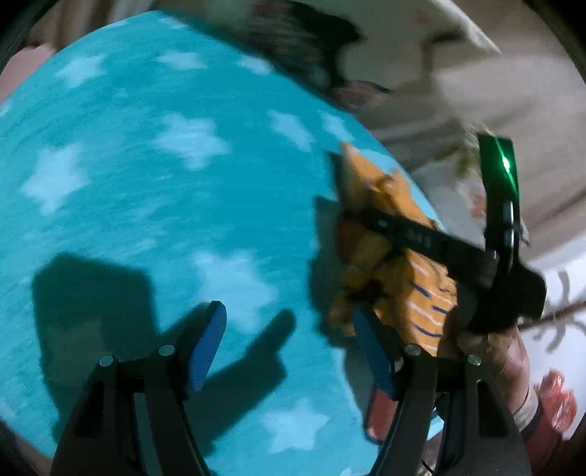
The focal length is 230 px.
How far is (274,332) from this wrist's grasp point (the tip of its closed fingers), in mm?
32

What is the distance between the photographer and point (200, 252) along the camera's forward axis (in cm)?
13.4

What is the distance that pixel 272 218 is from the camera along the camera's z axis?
0.572ft

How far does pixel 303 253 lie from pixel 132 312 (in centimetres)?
13.3

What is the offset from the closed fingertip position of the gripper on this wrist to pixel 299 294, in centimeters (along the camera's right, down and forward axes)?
(0.7, 0.3, 3.8)

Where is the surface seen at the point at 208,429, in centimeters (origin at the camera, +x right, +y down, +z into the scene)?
(-5.1, 11.6, 9.9)

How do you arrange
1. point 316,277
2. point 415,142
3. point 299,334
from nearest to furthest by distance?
point 299,334
point 316,277
point 415,142

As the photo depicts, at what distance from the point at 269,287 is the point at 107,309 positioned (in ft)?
0.357

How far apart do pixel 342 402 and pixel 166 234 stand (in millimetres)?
195

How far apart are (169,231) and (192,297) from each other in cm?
4.3

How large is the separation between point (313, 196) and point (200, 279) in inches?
5.16

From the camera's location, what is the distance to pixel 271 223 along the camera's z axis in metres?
0.173

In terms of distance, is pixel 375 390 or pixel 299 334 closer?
pixel 299 334

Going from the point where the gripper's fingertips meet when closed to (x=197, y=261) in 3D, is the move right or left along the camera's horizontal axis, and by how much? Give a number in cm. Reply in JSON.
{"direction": "left", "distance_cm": 5.7}

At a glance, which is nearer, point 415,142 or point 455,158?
point 455,158

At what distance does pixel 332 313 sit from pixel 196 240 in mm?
121

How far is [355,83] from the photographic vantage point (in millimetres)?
246

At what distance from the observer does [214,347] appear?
0.300ft

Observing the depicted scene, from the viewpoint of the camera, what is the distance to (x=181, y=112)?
14.8cm

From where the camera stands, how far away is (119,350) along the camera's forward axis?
3.45 inches

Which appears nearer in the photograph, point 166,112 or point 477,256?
point 477,256

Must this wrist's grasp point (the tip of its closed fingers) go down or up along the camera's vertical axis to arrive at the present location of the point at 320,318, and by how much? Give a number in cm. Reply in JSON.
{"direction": "down", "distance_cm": 2.5}

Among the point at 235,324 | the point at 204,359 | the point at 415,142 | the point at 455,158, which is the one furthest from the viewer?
the point at 415,142

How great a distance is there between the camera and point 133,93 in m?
0.122

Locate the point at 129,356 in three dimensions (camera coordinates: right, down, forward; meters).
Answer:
(-0.089, 0.061, 0.090)

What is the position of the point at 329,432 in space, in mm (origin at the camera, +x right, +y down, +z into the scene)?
(35, 163, 143)

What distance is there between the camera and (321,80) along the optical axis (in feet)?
0.828
